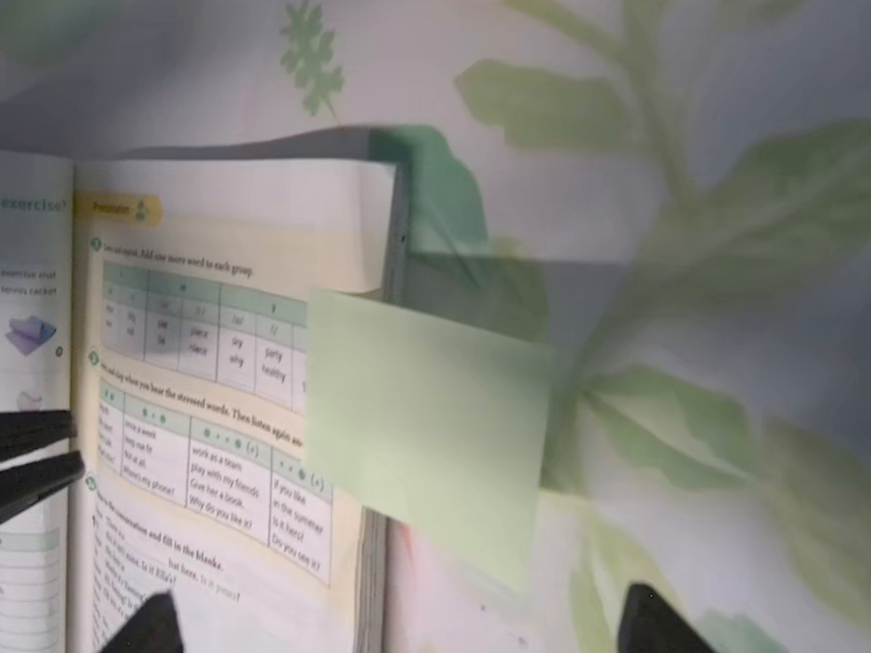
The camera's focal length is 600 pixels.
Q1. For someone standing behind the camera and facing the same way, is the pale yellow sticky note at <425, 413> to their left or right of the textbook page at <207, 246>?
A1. Right.

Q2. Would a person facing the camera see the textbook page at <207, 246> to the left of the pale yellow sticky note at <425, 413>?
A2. No.

